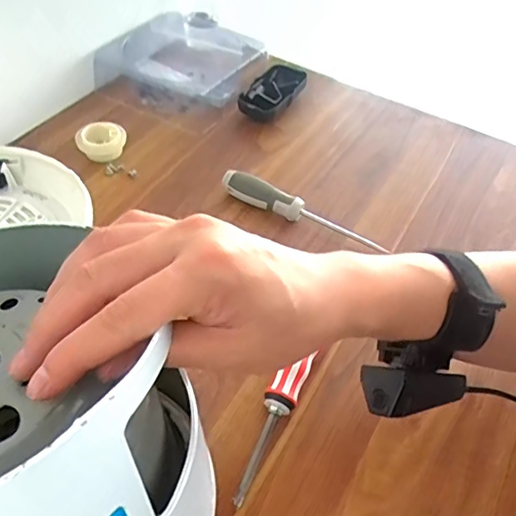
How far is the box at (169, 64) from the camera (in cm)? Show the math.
Edges: (97, 49), (245, 75)
Actual span ≈ 20.3 cm
Span in the image = √((245 − 97)² + (75 − 49)²) = 150 px
Focal length ≈ 520 px
Depth = focal length × actual span ÷ span in the image = 520 × 20.3 ÷ 150 = 70.4 cm
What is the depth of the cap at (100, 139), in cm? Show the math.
Edges: (74, 138), (127, 138)
Actual span ≈ 6.0 cm
Span in the image = 127 − 74 = 53 px
Depth = focal length × actual span ÷ span in the image = 520 × 6.0 ÷ 53 = 58.9 cm
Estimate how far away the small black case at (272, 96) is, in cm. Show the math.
Edges: (247, 115), (295, 68)
Actual span ≈ 9.0 cm
Span in the image = √((295 − 247)² + (115 − 68)²) = 67 px
Depth = focal length × actual span ÷ span in the image = 520 × 9.0 ÷ 67 = 69.9 cm
